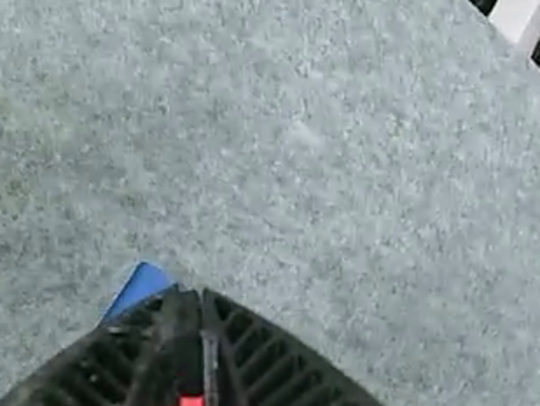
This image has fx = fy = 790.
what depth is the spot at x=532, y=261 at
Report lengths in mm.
Around 358 mm.
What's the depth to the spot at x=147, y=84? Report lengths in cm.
Around 31.7 cm.
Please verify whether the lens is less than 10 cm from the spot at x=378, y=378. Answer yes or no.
No.
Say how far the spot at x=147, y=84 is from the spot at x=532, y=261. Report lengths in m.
Around 0.186 m.
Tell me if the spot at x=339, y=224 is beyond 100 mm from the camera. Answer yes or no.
Yes.
